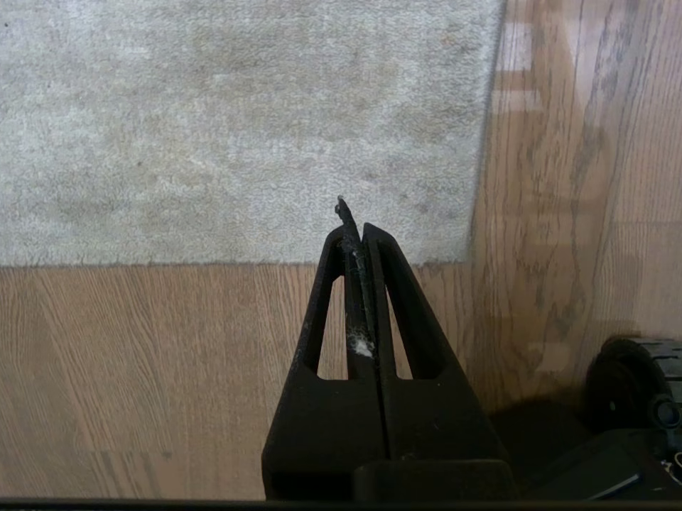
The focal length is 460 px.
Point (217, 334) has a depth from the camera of 542 millimetres.
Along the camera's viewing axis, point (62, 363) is 558 millimetres out.
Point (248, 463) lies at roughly 618 millimetres from the camera.
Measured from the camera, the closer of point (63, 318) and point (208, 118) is point (208, 118).
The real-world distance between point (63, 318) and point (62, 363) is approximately 68 millimetres.
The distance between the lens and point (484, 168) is 476 millimetres.
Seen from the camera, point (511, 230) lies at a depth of 502 millimetres.
